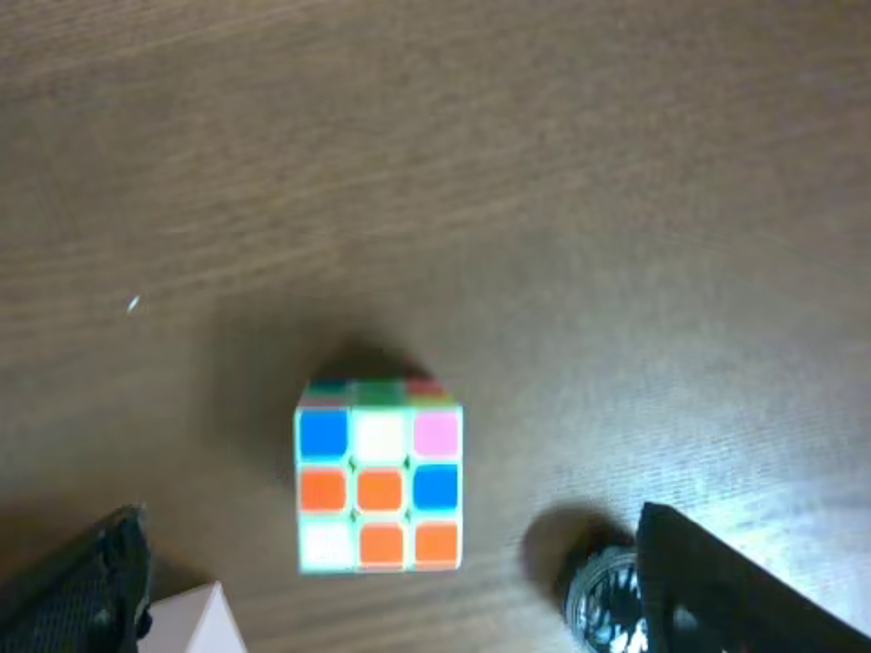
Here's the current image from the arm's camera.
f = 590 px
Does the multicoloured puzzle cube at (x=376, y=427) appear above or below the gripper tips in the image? above
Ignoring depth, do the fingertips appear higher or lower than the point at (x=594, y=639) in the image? higher
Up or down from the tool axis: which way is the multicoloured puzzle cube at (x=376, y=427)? down
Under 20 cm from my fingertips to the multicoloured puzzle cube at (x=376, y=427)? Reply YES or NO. YES
